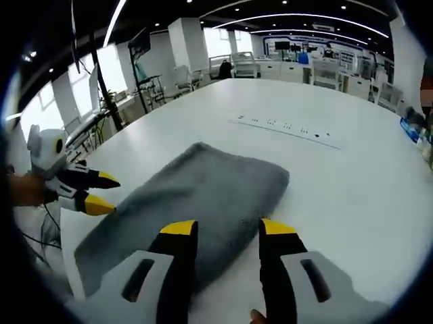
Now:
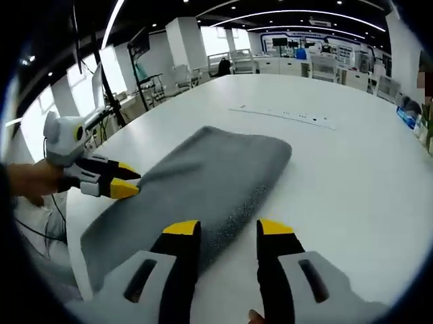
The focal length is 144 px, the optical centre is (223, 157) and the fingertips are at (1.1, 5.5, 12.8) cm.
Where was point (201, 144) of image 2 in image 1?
[193, 164]
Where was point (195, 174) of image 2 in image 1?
[187, 199]
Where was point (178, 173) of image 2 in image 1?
[168, 195]
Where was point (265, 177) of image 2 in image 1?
[261, 207]
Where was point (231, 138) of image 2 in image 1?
[226, 160]
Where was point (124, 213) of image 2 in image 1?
[117, 228]
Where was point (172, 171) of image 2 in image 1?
[162, 192]
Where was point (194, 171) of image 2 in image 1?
[185, 196]
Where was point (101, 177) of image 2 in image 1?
[77, 193]
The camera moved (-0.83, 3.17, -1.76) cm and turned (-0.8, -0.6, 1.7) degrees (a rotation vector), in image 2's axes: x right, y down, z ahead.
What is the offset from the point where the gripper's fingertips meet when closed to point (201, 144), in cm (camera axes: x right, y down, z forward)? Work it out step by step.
In image 1: (193, 164)
Lens distortion: small
Corrected for the turn = (193, 164) rotated by (0.8, 0.6, -1.7) degrees = (195, 163)
Disparity in y = 163 - 144 = 19 px
Pixels from centre = 163 - 157 = 6 px
Depth = (focal length × move down - pixels from centre × move ahead) / disparity = (144 × 3.17 - 6 × (-1.76)) / 19 = (456.48 - (-10.56)) / 19 = 467.04 / 19 = 24.6 cm
Right of the camera = (x - centre x) × depth / focal length = (201 - 223) × 24.6 / 144 = -3.8 cm
Down from the camera = (y - centre y) × depth / focal length = (144 - 157) × 24.6 / 144 = -2.2 cm
Offset = (right, down, depth) - fingertips = (-3.8, -2.2, 24.6) - (1.1, 5.5, 12.8) = (-4.9, -7.7, 11.8) cm
Would closing now pinch that exact spot? no
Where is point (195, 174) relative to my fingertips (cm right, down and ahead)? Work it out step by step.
In image 1: (187, 199)
Lens distortion: too large to triangulate
Depth ≈ 18.7 cm
Right of the camera = (x - centre x) × depth / focal length = (195 - 223) × 18.7 / 144 = -3.6 cm
Down from the camera = (y - centre y) × depth / focal length = (174 - 157) × 18.7 / 144 = 2.2 cm
Offset = (right, down, depth) - fingertips = (-3.6, 2.2, 18.7) - (1.1, 5.5, 12.8) = (-4.7, -3.3, 5.9) cm
Would closing now pinch that exact spot? no
